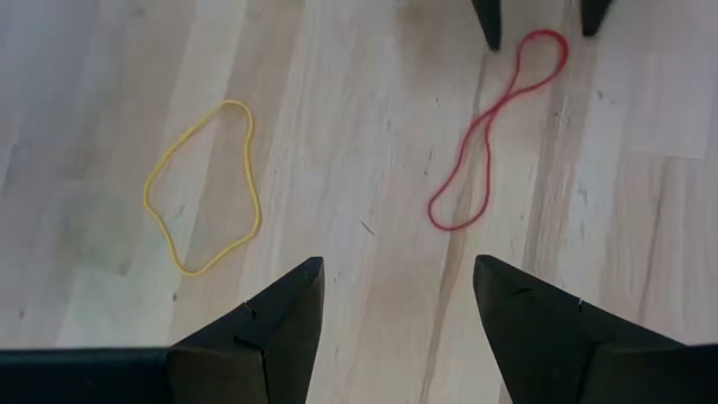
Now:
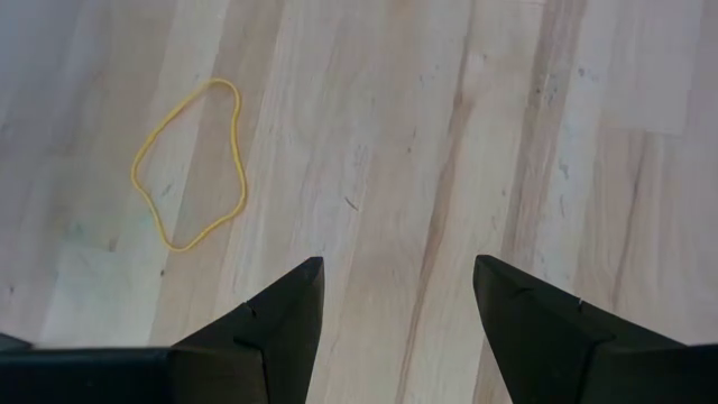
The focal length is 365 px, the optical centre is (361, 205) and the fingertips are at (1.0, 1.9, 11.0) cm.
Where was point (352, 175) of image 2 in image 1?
[368, 199]
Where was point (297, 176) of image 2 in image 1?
[313, 200]
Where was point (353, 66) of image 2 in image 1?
[369, 90]
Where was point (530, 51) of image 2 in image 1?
[547, 73]
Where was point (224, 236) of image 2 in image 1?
[239, 261]
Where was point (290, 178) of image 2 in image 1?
[305, 202]
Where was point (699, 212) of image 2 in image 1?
out of view
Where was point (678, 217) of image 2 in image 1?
[702, 243]
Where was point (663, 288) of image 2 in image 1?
[690, 316]
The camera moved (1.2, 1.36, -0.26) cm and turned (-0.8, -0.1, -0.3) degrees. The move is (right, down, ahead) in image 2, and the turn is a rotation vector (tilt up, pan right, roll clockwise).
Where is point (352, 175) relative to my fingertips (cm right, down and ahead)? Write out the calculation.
Match in image 1: (368, 199)
Lens distortion: small
Without the rotation = (368, 199) rotated by (0.8, 0.1, 0.3) degrees = (369, 194)
Disparity in y = 194 - 175 = 19 px
Pixels from centre = 194 - 205 = -11 px
Depth = (focal length * move down - pixels from centre * move ahead) / disparity = (365 * 1.36 - (-11) * (-0.26)) / 19 = (496.4 - 2.86) / 19 = 493.54 / 19 = 26.0 cm
Right of the camera = (x - centre x) * depth / focal length = (352 - 361) * 26.0 / 365 = -0.6 cm
Down from the camera = (y - centre y) * depth / focal length = (175 - 205) * 26.0 / 365 = -2.1 cm
From the fingertips = (right, down, depth) - fingertips = (-0.6, -2.1, 26.0) - (1.0, 1.9, 11.0) = (-1.6, -4.0, 15.0) cm
Between the fingers? no
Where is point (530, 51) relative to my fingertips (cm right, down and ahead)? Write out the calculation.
Match in image 1: (547, 73)
Lens distortion: small
Without the rotation = (547, 73) rotated by (0.8, 0.1, 0.3) degrees = (549, 68)
Disparity in x = 549 - 530 = 19 px
Pixels from centre = 549 - 361 = 188 px
Depth = (focal length * move right - pixels from centre * move ahead) / disparity = (365 * 1.2 - 188 * (-0.26)) / 19 = (438 - (-48.88)) / 19 = 486.88 / 19 = 25.6 cm
Right of the camera ~ 12.0 cm
Down from the camera ~ -11.0 cm
From the fingertips = (right, down, depth) - fingertips = (12.0, -11.0, 25.6) - (1.0, 1.9, 11.0) = (11.0, -12.9, 14.6) cm
Between the fingers? no
